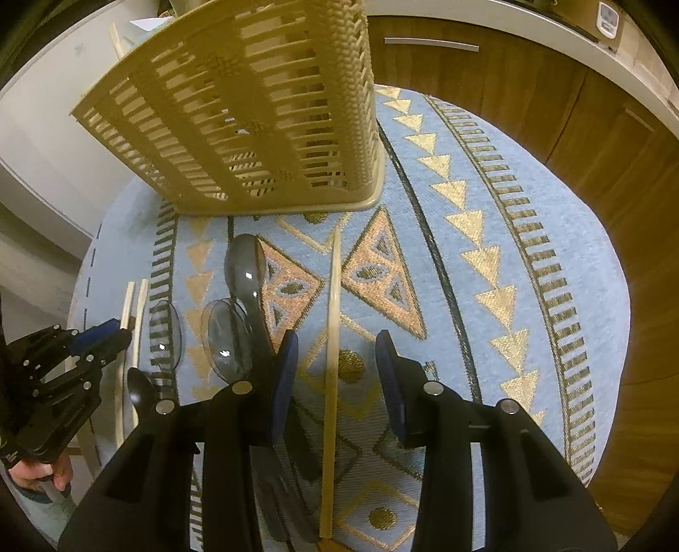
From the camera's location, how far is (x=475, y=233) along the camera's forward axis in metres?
0.15

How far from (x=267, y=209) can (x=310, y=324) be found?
8.7 cm

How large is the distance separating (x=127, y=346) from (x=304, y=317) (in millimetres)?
168

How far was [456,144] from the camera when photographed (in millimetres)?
174

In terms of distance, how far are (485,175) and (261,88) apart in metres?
0.16

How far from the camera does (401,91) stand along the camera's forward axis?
8.12 inches

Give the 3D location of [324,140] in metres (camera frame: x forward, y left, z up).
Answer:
(0.118, 0.007, 0.068)

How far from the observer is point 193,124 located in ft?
0.33

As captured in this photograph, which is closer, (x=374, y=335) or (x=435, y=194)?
(x=374, y=335)

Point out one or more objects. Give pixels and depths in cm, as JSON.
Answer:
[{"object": "single chopstick", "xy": [333, 319], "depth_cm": 14.8}, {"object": "tan slotted basket", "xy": [255, 119], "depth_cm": 10.1}]

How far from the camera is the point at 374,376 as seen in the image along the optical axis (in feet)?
0.44

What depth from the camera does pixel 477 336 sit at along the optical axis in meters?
0.13

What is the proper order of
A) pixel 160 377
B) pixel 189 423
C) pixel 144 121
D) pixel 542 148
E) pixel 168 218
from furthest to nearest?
pixel 542 148 > pixel 168 218 > pixel 160 377 > pixel 144 121 > pixel 189 423

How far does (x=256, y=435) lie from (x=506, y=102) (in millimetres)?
538

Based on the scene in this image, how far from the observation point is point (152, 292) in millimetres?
181

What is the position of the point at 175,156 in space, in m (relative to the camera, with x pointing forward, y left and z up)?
(0.125, 0.100, 0.074)

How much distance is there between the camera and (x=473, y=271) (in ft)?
0.47

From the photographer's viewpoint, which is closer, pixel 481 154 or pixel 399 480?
pixel 399 480
